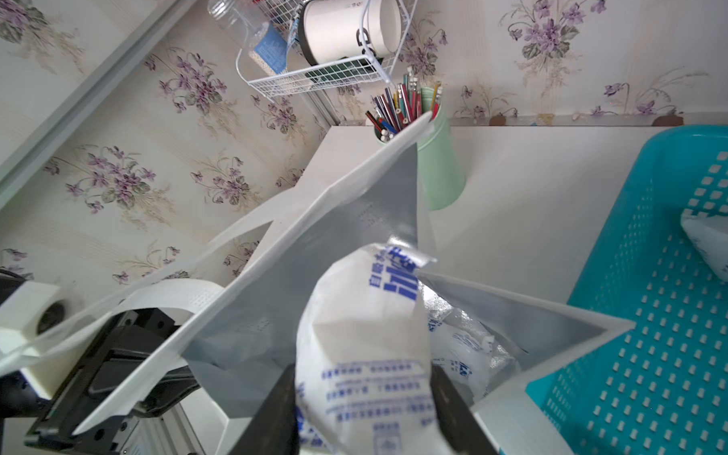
Measured from the camera, point (540, 234) sits behind point (579, 435) by 109 mm.
The real-world distance between point (409, 54) and point (329, 427) is approximately 594 mm.
The range from the camera to point (409, 54) is 529 mm.
In camera coordinates, point (170, 421) has a depth of 534 mm.
Point (624, 267) has a depth from the camera of 274 mm.
Of point (329, 427) and point (46, 50), the lower depth value goes to point (329, 427).
